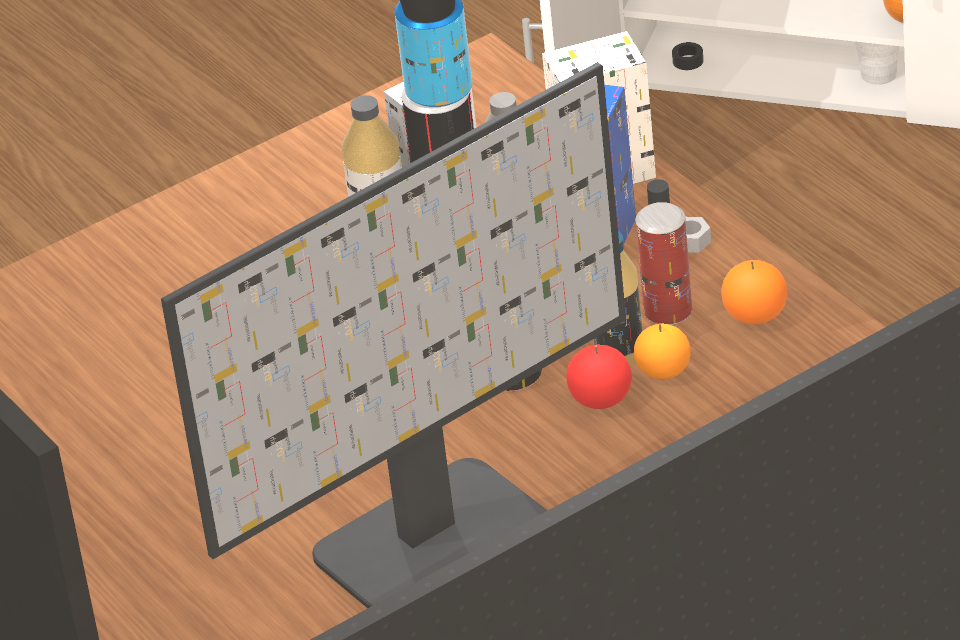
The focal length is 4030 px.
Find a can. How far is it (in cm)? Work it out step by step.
Position in the image: (434, 58)
Endpoints: (400, 56), (467, 48)
Size in the image = √((467 - 400)² + (56 - 48)²) = 67 px
Real size ≈ 7.2 cm
Distance = focal length · real size / size in the image = 4030 · 7.2 / 67 = 433.1 cm
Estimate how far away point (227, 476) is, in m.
3.871
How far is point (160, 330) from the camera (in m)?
4.441
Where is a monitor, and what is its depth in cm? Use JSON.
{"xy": [400, 339], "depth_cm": 393.6}
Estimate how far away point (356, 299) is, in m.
3.870
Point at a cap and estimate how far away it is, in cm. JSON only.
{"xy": [658, 191], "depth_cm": 450.4}
